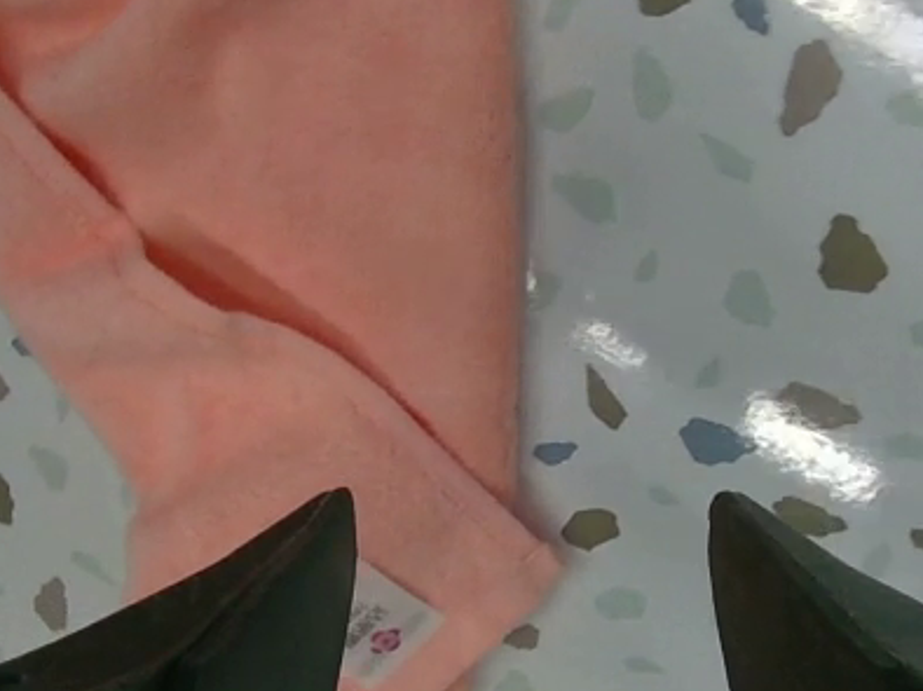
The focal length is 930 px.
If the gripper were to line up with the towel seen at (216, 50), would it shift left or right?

left

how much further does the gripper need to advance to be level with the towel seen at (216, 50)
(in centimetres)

11.8 centimetres

